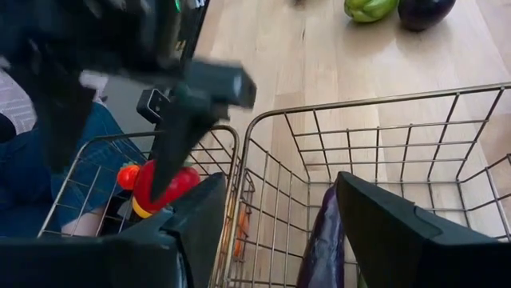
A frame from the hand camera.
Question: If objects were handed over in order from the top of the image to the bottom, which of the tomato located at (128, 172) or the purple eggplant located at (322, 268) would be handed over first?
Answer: The tomato.

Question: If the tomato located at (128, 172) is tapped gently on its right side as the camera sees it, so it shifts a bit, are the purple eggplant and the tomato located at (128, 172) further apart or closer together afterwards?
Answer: Further apart.

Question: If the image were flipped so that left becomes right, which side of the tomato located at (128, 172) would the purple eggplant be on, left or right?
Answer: Left.

